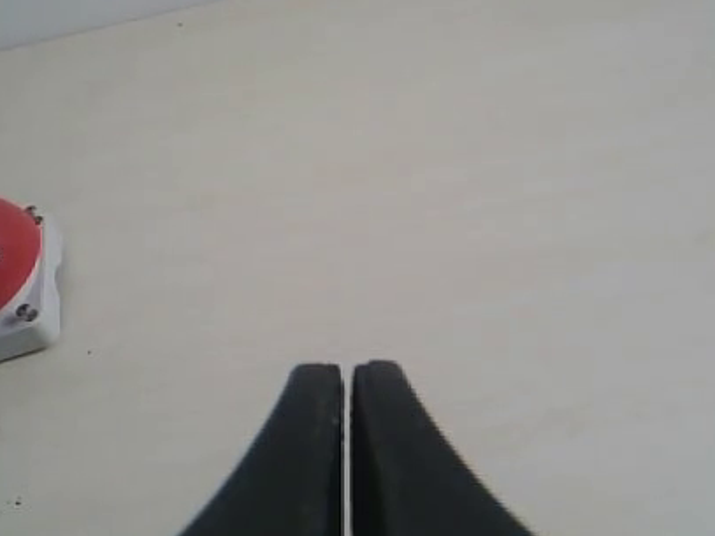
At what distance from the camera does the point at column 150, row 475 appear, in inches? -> 16.3 in
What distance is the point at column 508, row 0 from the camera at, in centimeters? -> 62.4 cm
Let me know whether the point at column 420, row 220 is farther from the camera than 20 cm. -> Yep
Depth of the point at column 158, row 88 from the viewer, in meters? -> 0.617 m
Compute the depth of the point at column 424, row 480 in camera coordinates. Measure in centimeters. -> 8.7 cm
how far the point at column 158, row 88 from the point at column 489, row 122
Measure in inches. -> 9.6 in
